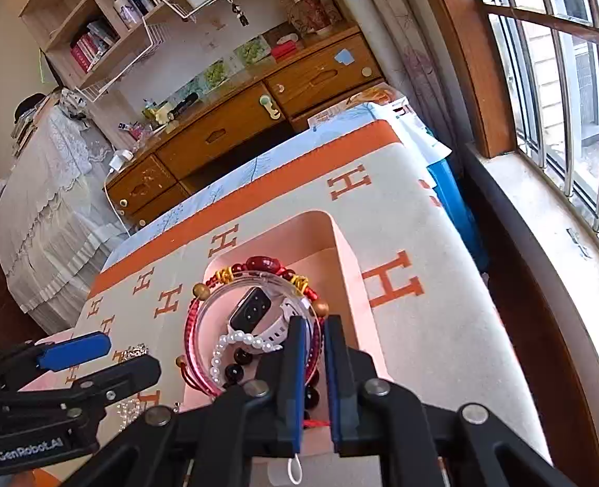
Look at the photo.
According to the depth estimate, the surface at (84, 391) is 11.4 centimeters from the camera.
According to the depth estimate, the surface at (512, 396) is 12.9 centimeters from the camera.
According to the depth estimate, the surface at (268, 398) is 7.9 centimeters from the camera.
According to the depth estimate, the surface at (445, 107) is 88.1 centimeters from the camera.
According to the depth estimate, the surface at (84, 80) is 107.6 centimeters from the camera.
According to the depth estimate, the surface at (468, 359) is 15.9 centimeters from the camera.
